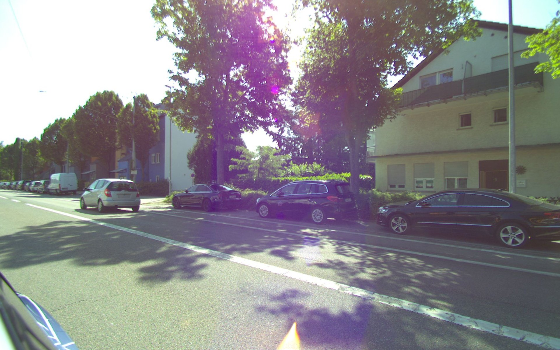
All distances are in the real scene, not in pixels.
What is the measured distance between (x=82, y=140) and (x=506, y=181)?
139ft

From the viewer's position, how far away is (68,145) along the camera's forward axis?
1815 inches

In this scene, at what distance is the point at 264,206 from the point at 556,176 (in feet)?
45.2

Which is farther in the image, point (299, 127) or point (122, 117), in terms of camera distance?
point (299, 127)

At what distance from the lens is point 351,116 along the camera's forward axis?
12504 millimetres

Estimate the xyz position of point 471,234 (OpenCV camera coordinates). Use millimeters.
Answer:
(5127, 1534, 7614)

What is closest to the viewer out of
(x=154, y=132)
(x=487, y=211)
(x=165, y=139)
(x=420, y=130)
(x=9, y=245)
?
(x=9, y=245)

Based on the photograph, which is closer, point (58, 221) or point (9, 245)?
point (9, 245)

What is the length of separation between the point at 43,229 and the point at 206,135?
14.3 metres

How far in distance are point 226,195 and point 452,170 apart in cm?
1315

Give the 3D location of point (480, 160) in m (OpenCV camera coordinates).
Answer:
(11.22, -0.70, 15.93)

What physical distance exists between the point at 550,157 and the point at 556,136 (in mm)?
963

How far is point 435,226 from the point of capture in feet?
27.0

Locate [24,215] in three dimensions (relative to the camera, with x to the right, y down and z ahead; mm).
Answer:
(-10788, 1751, 12525)

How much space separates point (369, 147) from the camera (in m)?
22.1

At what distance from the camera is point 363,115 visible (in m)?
12.4

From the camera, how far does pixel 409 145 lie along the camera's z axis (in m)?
18.9

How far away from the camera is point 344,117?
42.0ft

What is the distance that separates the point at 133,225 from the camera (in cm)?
958

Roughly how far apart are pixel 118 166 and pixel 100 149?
14.2 feet

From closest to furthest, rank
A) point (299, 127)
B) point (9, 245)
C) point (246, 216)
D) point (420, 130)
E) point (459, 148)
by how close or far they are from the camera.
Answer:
1. point (9, 245)
2. point (246, 216)
3. point (459, 148)
4. point (420, 130)
5. point (299, 127)

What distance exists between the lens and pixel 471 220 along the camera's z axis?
7.64 meters

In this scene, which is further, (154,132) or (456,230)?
(154,132)
